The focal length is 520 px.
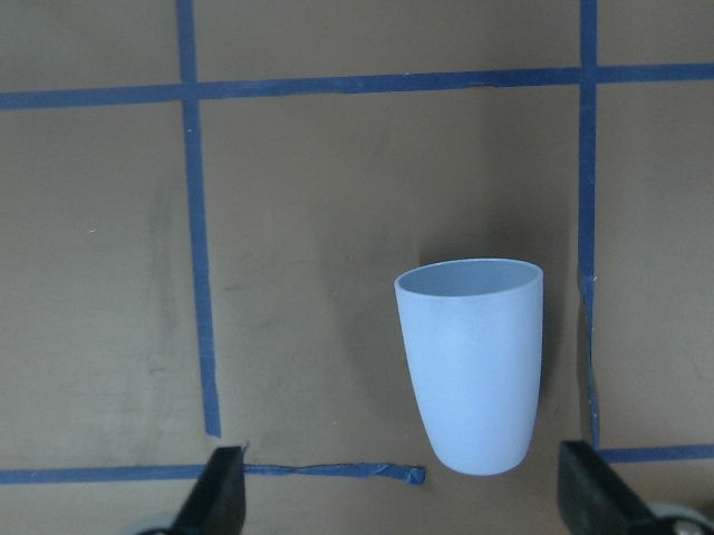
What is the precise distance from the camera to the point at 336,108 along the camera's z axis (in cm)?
30.7

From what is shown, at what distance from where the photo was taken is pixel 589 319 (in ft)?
1.060

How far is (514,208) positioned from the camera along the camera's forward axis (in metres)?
0.314

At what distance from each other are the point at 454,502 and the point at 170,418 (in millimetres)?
193

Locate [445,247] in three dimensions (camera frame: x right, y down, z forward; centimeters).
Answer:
(5.4, -1.3, 31.8)

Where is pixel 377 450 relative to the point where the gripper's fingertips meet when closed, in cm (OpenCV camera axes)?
(0.0, 6.0, 17.5)

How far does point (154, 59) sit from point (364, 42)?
0.123m

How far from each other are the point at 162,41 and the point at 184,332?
175mm

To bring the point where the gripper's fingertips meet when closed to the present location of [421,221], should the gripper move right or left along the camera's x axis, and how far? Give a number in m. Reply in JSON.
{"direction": "right", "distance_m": 0.026}

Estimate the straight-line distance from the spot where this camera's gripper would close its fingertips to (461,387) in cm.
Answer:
11.1

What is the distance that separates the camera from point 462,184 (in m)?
0.312

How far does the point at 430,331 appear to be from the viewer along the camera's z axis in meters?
0.263

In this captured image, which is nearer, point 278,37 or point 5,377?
point 278,37

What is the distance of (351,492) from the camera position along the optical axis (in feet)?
1.112

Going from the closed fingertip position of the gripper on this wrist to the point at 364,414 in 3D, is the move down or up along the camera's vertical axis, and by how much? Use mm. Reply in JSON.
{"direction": "down", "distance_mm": 35}

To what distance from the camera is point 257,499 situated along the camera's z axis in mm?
340

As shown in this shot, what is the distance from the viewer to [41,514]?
34.2 centimetres

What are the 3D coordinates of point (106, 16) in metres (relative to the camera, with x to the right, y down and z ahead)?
(-0.147, -0.148, 0.300)

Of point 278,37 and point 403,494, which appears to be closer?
point 278,37

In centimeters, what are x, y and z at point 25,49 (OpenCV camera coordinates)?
(-19.6, -13.0, 30.3)

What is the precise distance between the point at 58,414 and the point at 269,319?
0.496 feet

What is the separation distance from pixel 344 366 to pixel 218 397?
0.083 m

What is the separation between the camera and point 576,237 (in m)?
0.316

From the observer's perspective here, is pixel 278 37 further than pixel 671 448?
No

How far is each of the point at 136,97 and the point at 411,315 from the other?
0.206 metres
